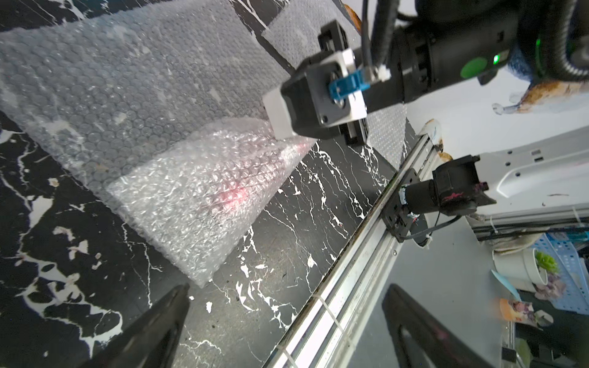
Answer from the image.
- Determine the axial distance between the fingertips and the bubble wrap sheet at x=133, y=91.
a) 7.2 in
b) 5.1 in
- a
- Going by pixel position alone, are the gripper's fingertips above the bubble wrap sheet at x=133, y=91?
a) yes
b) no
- b
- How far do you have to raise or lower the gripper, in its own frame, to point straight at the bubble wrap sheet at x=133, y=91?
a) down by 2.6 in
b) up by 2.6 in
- b
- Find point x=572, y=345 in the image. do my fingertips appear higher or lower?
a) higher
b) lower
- a
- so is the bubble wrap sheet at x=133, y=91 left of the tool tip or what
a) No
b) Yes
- b
